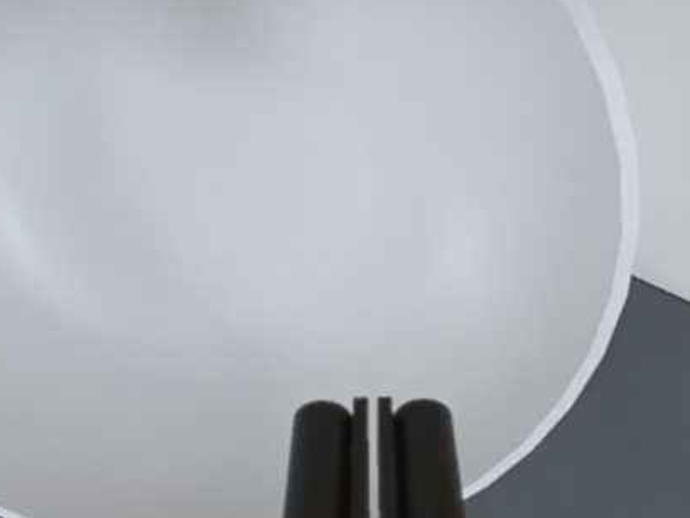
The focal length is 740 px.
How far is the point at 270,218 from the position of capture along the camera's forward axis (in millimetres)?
177

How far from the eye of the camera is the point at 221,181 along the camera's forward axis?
0.565ft

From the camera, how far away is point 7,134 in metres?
0.166

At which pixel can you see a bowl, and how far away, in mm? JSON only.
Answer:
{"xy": [215, 191], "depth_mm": 174}

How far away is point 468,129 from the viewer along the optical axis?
6.09 inches

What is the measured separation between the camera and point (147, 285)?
0.616 feet

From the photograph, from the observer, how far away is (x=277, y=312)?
191 millimetres

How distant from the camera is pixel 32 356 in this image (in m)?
0.185

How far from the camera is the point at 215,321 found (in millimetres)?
193
